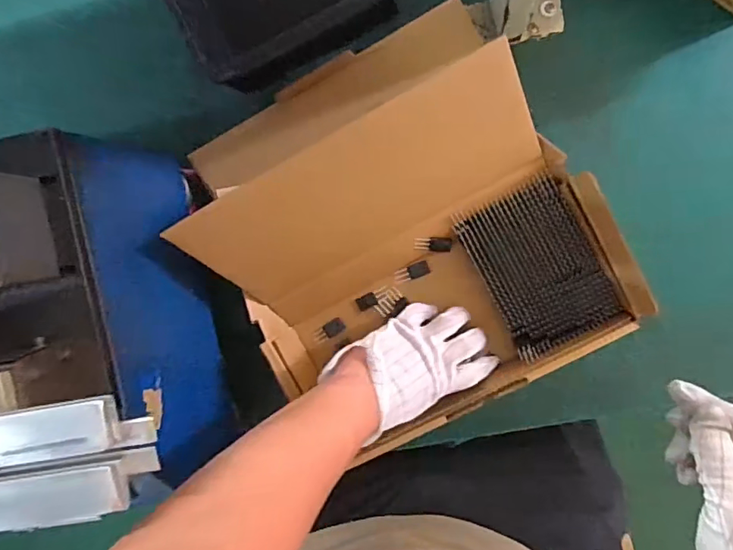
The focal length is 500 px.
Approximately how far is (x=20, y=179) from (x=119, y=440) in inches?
9.00

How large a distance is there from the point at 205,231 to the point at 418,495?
0.339 meters

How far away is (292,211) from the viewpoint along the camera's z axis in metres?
0.485

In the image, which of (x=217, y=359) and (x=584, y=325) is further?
(x=217, y=359)

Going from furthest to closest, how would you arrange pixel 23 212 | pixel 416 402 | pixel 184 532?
pixel 416 402 > pixel 23 212 > pixel 184 532

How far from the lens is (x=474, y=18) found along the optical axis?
1.612 feet

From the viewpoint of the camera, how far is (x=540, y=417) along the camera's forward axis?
544mm

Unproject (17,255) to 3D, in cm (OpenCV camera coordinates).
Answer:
(-23.5, -1.5, 37.5)

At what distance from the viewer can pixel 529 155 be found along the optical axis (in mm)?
453

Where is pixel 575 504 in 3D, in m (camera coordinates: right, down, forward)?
(0.228, 0.246, 0.525)

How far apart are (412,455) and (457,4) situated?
1.583 ft

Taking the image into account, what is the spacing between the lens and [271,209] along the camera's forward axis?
1.563 ft

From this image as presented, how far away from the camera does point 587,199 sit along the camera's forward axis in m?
0.440

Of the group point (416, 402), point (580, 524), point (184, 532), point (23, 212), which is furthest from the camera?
point (580, 524)

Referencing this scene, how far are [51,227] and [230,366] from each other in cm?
23.6

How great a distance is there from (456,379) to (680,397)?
0.201 m

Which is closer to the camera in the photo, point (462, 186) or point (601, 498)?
point (462, 186)

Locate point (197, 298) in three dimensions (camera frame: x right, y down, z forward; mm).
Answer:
(-170, 22, 543)

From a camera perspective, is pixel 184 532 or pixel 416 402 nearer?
pixel 184 532

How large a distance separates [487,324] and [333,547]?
9.99 inches

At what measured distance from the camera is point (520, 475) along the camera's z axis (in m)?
0.539

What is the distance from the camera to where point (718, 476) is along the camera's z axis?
0.287 m

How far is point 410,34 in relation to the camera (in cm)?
46.9
